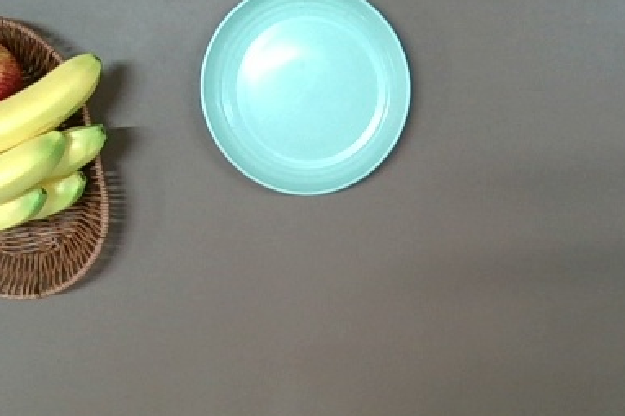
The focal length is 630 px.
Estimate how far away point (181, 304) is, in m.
0.679
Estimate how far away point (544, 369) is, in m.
0.688
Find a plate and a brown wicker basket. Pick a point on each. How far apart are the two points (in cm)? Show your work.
Plate: pixel (305, 66), depth ≈ 61.3 cm
Brown wicker basket: pixel (36, 260), depth ≈ 65.7 cm
Difference in the image plane ≈ 34.2 cm
Depth difference = 65.7 − 61.3 = 4.4 cm
Total distance = √(difference in the image plane² + depth difference²) = √(34.2² + 4.4²) = 34.5 cm
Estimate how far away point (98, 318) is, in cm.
68.5
